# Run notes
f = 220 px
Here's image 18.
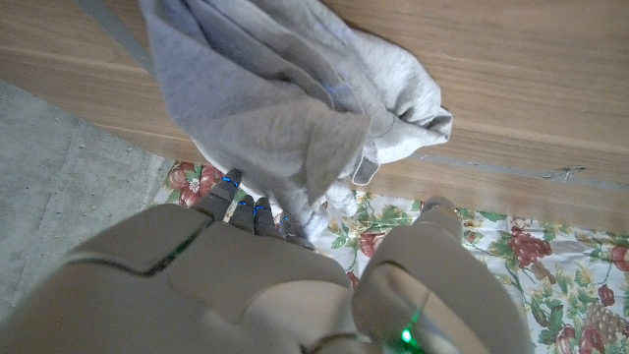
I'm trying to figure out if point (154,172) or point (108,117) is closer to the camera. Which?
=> Point (108,117) is closest.
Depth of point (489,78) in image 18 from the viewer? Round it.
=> Roughly 13 centimeters from the viewpoint.
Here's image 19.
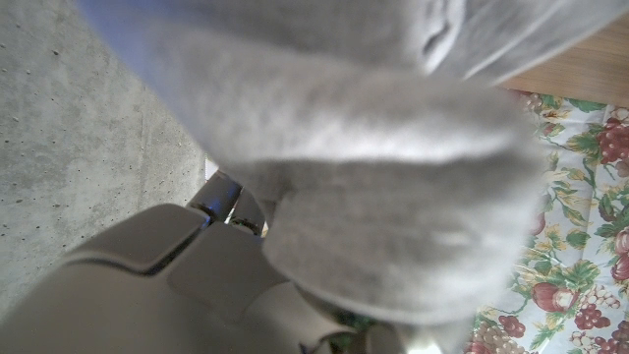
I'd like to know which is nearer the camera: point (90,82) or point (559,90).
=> Point (90,82) is in front.
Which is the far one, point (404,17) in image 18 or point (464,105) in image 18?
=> Point (464,105) in image 18 is deeper.
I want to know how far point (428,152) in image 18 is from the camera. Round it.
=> The camera is 25 centimeters from point (428,152) in image 18.
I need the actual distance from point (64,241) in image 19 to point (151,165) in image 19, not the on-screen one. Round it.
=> About 17 centimeters.
